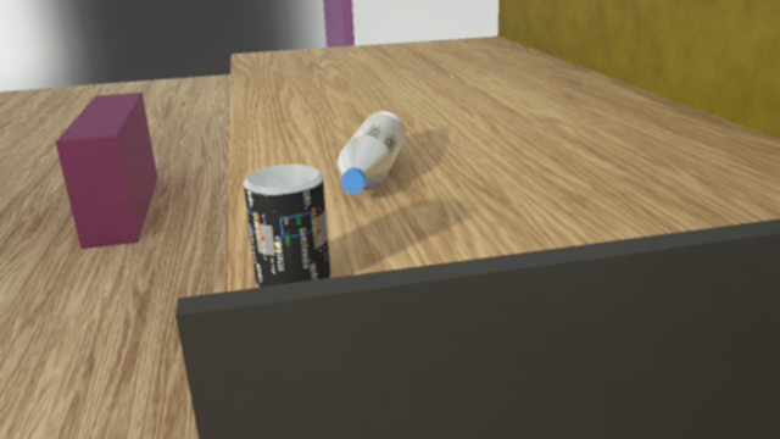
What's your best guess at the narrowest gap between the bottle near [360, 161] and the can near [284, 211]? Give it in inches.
6.0 in

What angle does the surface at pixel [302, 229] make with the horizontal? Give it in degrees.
90°

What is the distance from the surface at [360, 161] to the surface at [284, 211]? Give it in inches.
10.2 in

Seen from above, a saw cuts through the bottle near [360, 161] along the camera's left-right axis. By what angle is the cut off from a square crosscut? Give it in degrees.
11°

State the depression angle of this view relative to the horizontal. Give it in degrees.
23°

